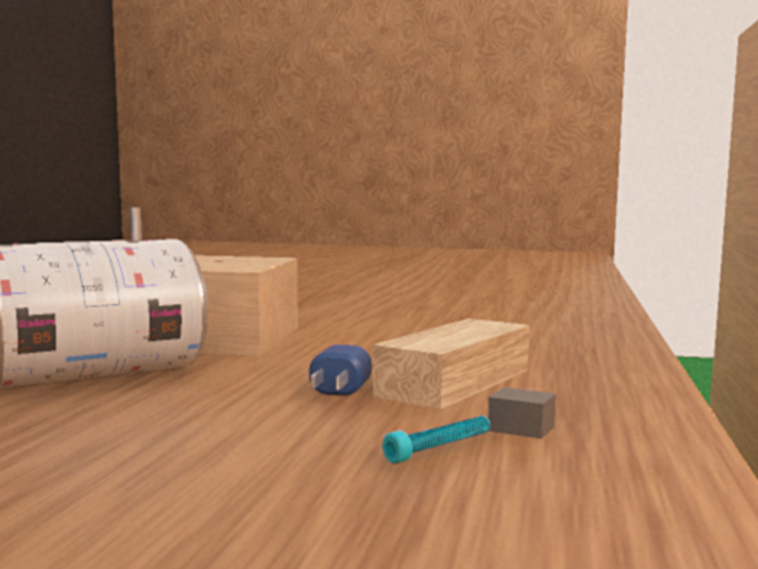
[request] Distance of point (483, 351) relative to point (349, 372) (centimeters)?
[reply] 7.3
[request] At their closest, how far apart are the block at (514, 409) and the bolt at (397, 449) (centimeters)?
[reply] 0.9
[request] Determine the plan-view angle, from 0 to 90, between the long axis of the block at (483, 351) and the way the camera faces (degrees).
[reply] 34
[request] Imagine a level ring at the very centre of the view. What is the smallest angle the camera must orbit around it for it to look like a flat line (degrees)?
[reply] 7
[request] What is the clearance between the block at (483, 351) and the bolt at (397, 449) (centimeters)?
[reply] 4.6
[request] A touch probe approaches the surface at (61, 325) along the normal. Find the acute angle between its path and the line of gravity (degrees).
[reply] 88
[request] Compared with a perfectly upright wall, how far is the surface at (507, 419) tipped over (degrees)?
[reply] 0
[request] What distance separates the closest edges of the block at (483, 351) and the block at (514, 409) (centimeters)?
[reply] 3.4
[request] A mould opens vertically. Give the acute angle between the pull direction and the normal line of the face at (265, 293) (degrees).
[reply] 90
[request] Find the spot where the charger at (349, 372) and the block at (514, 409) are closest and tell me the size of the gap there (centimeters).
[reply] 7.8
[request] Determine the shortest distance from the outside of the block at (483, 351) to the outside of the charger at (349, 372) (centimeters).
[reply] 0.5
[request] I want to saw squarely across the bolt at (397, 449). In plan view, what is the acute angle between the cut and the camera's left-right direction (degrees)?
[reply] 50
